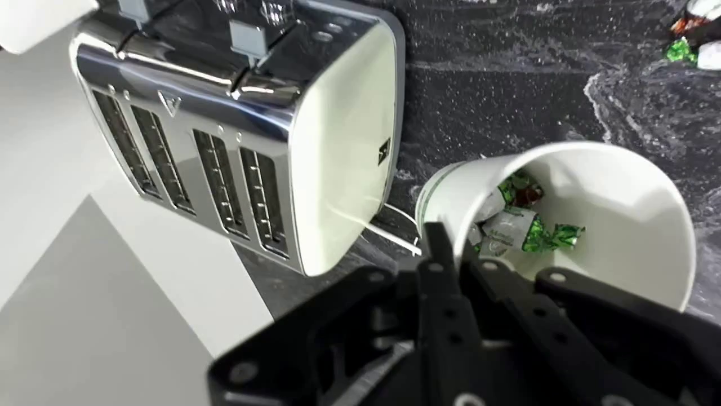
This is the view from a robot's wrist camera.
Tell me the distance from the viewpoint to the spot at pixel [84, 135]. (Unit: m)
0.597
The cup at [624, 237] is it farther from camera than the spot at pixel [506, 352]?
yes
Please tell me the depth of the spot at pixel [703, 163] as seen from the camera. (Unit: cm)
34.4
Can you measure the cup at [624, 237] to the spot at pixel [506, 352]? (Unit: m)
0.108
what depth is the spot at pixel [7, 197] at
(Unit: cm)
53.7
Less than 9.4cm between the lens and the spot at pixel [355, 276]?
no
